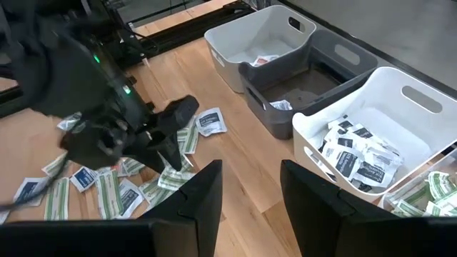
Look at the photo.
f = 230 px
Query: How far is the white bin at (411, 120) from the end of the gripper fingers?
Result: 359 millimeters
Query: How far is the green-and-white packet at (56, 210) from the fingertips, broken down into sideways, up-down and forward-back?
Result: 282 millimeters left, 186 millimeters down and 186 millimeters forward
Query: how much to nudge the hand left or right for the thin white packet at (210, 120)
Result: 53 millimeters left
Query: Measured only along the gripper's pointing direction, how far away from the fingertips is the thin white packet at (210, 120)?
Result: 305 millimeters
